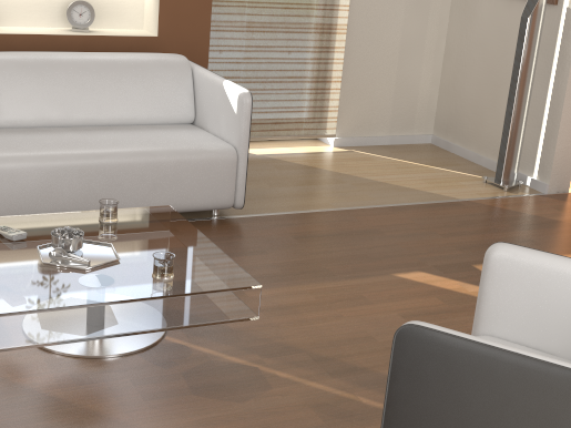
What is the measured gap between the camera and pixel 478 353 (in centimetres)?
225

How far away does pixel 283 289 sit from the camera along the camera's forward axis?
4160 millimetres

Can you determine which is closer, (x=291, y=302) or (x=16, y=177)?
(x=291, y=302)

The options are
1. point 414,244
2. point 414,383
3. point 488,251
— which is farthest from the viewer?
point 414,244

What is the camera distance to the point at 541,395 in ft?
7.20

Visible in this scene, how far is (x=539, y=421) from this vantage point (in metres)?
2.21

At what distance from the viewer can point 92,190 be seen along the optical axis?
4.56 metres

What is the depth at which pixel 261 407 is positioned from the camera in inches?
126

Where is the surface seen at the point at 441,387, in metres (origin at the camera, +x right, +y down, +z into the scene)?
(0.37, 0.41, 2.31)

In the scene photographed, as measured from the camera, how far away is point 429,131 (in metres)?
6.96

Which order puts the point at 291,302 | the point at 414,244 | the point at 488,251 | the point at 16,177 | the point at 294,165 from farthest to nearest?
the point at 294,165, the point at 414,244, the point at 16,177, the point at 291,302, the point at 488,251

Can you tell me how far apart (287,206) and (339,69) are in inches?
60.1

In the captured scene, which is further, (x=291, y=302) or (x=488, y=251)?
(x=291, y=302)

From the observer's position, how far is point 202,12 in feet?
19.0

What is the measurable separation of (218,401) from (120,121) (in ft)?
7.50

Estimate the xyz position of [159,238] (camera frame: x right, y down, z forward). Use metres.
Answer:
(-0.48, 0.10, 3.75)

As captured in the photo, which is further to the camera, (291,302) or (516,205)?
(516,205)

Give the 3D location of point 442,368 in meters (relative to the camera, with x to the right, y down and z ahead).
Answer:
(0.37, 0.36, 2.30)

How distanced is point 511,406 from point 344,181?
144 inches

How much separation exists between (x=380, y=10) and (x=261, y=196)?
1.81 m

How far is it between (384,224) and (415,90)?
1941mm

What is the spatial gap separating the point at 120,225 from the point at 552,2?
10.6ft

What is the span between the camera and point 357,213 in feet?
17.3
